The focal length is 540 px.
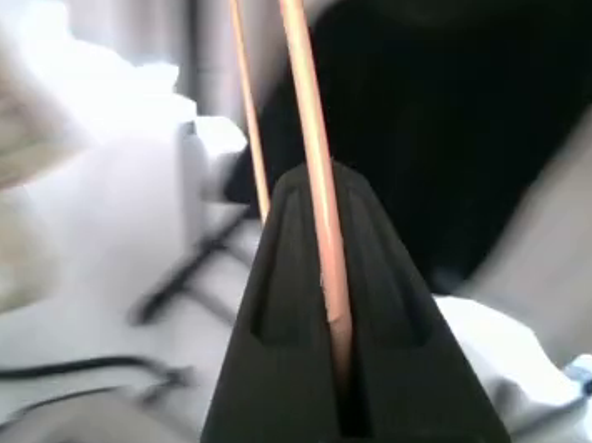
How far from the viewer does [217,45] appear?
4.284ft

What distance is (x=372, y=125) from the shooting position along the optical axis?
553 millimetres

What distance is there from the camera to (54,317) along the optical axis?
116.2cm

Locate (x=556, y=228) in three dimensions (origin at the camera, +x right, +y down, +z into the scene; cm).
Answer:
(48.6, 1.2, 103.0)

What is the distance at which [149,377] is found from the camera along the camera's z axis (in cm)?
112.8

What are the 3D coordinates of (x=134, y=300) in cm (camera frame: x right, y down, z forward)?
(-36.3, 17.6, 120.7)

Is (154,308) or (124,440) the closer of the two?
(124,440)

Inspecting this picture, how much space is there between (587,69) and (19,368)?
1.14 meters

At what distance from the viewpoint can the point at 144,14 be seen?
1382 mm

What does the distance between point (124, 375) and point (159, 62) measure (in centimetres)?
84.6

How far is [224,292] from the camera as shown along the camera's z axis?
4.070 ft

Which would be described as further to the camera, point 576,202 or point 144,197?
point 144,197

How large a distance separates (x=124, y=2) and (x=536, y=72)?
3.912ft

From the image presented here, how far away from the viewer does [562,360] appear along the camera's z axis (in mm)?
1195

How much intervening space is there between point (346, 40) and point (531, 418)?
3.305ft

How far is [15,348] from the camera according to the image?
1124 mm

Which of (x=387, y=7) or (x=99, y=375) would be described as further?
(x=99, y=375)

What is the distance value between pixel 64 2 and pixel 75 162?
1.766 feet

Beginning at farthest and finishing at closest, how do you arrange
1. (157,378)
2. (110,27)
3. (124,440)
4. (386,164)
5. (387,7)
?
(110,27)
(157,378)
(124,440)
(386,164)
(387,7)

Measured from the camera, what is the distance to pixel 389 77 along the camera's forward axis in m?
0.50

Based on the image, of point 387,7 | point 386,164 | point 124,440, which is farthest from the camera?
point 124,440

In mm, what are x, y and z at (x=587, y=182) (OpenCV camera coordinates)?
(494, -68, 928)

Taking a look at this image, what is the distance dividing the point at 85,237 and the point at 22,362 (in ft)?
1.01
